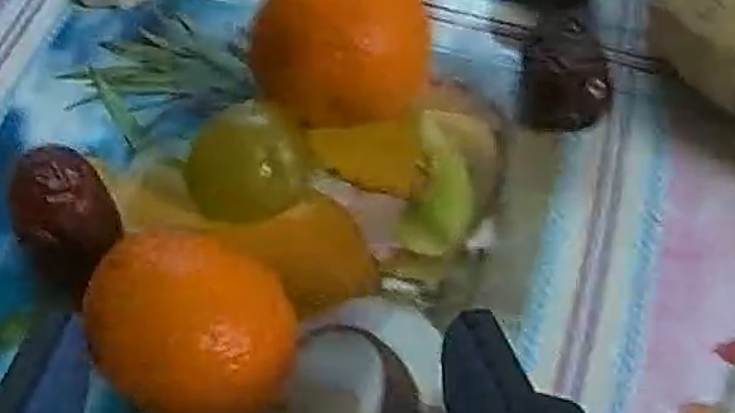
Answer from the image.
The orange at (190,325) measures 3.3 cm across.
